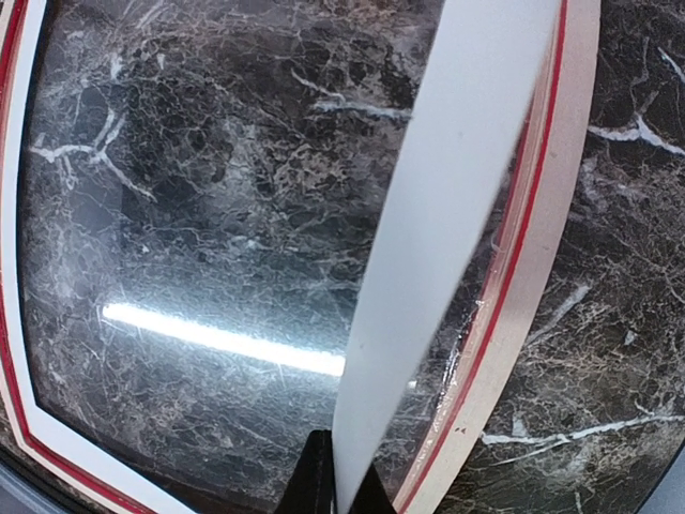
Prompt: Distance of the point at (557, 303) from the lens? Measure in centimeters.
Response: 14.7

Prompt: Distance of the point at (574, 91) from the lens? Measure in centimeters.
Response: 10.9

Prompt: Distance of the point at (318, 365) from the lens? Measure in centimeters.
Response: 17.1

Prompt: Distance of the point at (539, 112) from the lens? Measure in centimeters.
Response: 12.6

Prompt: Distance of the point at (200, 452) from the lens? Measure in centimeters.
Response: 19.9

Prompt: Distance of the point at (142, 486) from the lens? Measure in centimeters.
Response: 21.0

